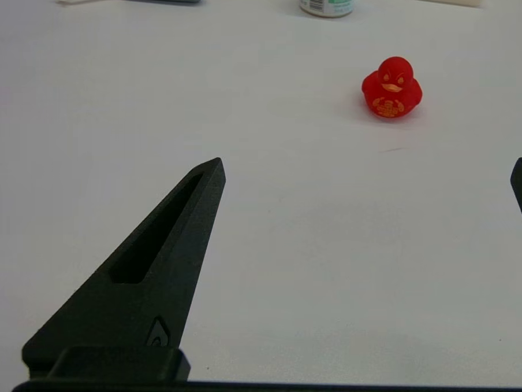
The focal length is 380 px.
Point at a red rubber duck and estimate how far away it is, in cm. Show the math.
Pixel: (391, 90)
Edge pixels: (381, 65), (401, 115)
Size in the image = √((401 − 381)² + (115 − 65)²) = 54 px
Physical size ≈ 5.0 cm
Distance = focal length × physical size / size in the image = 380 × 5.0 / 54 = 35.2 cm
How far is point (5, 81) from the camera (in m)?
0.37
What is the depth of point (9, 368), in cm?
19.7
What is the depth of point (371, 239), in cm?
26.5
